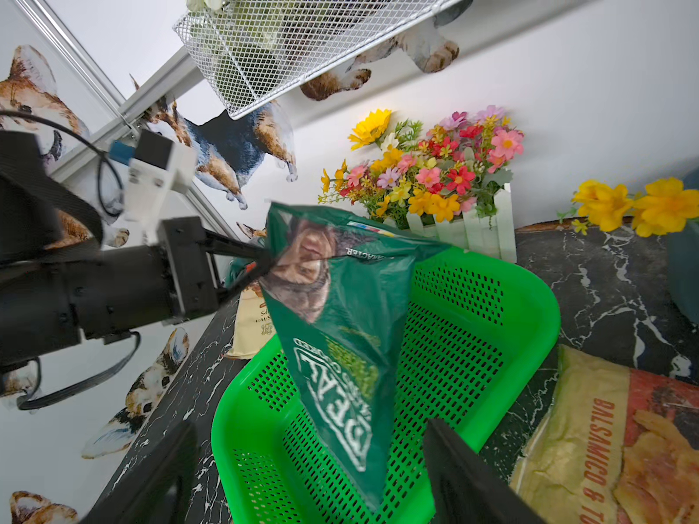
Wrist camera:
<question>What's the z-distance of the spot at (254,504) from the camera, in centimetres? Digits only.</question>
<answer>29.0</answer>
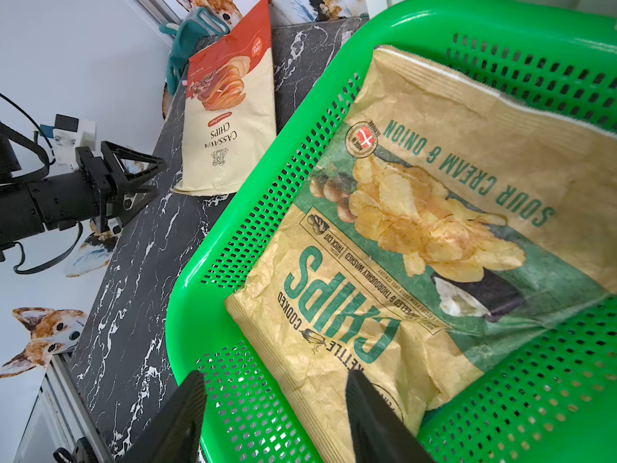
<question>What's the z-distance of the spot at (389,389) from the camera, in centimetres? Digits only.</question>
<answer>20.8</answer>
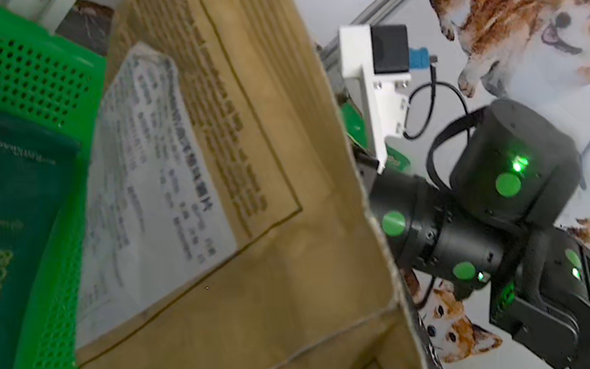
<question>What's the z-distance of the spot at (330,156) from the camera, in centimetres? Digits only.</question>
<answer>9.9</answer>
